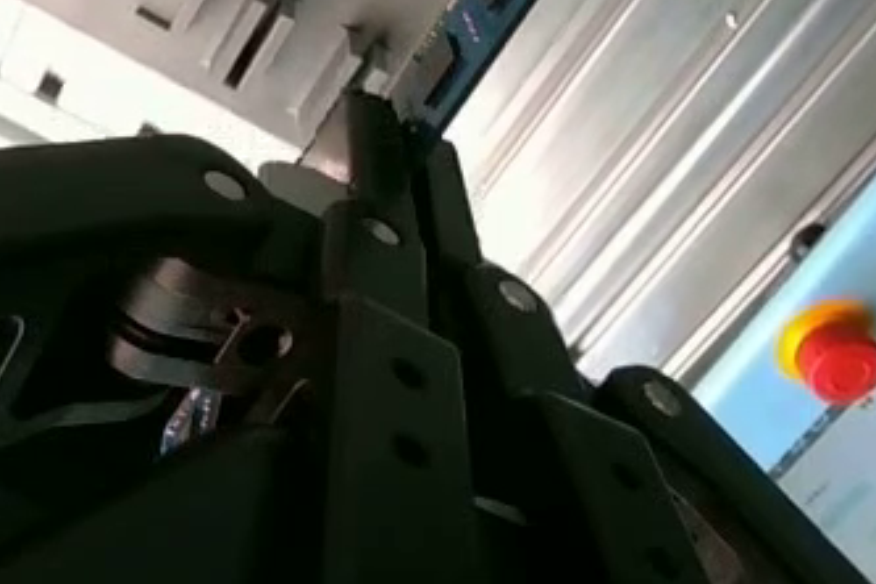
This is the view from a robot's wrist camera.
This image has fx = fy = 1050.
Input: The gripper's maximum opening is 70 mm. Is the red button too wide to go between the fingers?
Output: nope
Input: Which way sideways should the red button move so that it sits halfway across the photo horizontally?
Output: left
